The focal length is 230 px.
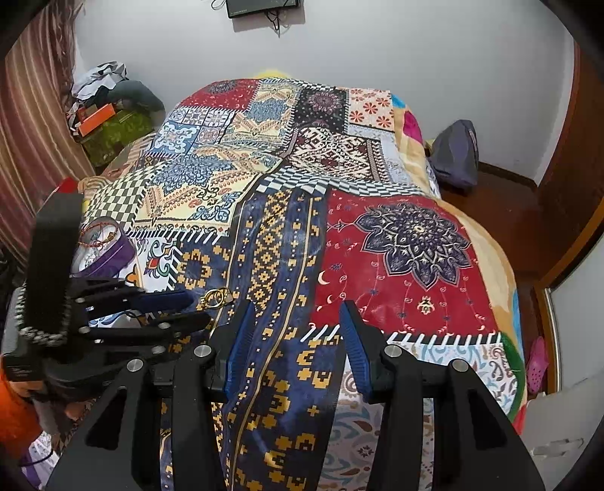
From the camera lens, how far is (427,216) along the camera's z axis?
8.43 inches

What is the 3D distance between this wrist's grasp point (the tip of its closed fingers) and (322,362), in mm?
38

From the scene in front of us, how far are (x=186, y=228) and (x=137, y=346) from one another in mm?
151

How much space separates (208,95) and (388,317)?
77.3cm

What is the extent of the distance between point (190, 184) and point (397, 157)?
1.510 ft

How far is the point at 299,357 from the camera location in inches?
5.65

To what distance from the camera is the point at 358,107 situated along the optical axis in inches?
21.28

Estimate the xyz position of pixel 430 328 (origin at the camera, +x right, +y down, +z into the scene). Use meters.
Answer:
(0.099, 0.057, 0.141)

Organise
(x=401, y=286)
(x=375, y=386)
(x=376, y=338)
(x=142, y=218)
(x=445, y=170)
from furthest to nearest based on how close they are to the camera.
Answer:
(x=445, y=170) > (x=142, y=218) > (x=401, y=286) > (x=376, y=338) > (x=375, y=386)

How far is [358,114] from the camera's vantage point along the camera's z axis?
539 millimetres

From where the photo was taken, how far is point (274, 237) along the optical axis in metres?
0.225

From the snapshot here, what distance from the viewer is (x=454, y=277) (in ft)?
0.538

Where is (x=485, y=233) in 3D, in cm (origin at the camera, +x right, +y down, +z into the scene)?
(25.6, -2.1, 23.5)

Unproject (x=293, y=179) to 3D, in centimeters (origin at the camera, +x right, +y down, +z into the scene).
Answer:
(-0.1, -10.7, 34.2)

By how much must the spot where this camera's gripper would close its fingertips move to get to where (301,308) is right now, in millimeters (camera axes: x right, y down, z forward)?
(4, 10, 53)

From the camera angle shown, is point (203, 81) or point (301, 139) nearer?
point (301, 139)

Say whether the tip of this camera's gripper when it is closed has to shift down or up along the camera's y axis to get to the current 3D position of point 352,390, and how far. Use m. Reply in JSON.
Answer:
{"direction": "down", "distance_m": 0.043}

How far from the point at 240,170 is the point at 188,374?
29.0 centimetres

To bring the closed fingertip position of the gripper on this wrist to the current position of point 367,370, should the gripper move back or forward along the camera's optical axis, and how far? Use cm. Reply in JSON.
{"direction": "back", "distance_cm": 5.9}

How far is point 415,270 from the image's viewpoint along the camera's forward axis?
0.558 ft

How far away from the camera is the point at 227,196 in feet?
0.847

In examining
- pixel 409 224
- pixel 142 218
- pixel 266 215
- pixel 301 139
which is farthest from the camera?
pixel 301 139

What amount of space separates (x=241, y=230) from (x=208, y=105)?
0.580 meters

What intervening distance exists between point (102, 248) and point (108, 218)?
0.182 ft

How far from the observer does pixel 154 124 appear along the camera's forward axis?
1.437 m

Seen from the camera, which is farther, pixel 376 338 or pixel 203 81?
pixel 203 81

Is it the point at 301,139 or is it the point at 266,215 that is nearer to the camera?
the point at 266,215
